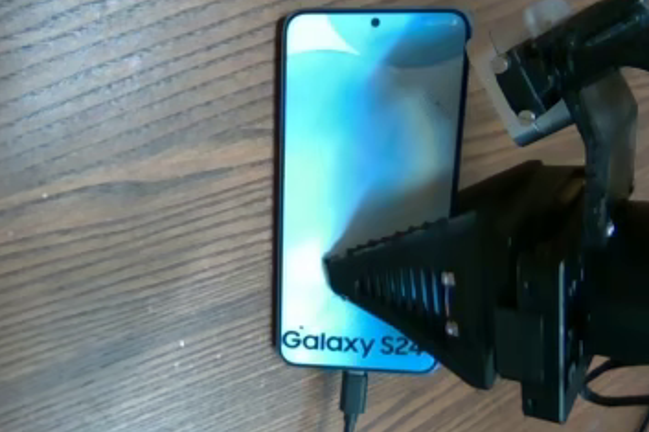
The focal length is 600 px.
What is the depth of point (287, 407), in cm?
30.3
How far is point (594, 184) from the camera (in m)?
0.188
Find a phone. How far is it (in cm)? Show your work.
Location: (374, 61)
Opposite edges: (281, 186), (455, 191)
Apparent span = sqrt((455 - 281)^2 + (191 - 186)^2) = 174 px
Physical span ≈ 7.3 cm
Distance from the camera = focal length * physical span / apparent span = 600 * 7.3 / 174 = 25.2 cm
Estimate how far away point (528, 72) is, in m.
0.182
